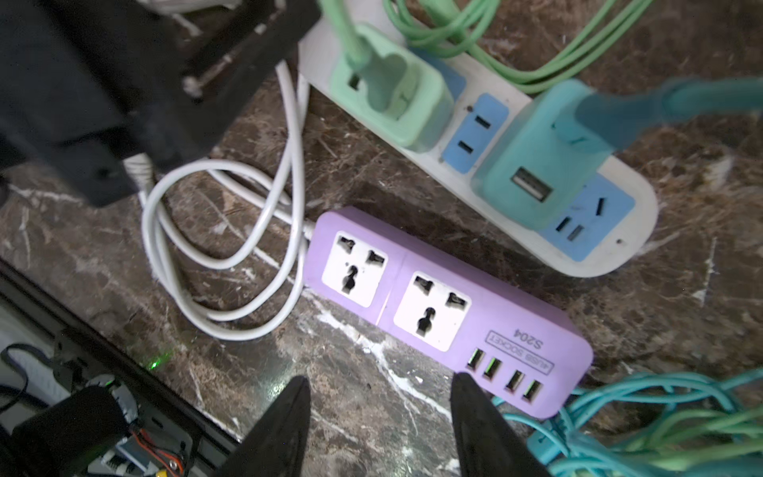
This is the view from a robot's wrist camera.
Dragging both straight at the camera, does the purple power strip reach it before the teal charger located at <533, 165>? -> No.
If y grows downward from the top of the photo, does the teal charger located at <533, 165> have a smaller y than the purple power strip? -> Yes.
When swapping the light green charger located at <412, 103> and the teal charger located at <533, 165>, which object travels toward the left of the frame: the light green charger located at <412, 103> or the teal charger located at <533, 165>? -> The teal charger.
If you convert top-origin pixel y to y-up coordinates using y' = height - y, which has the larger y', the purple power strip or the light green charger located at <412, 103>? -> The light green charger.
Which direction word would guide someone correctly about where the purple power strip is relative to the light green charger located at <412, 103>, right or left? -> Right.
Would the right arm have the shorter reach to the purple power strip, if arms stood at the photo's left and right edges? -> Yes.
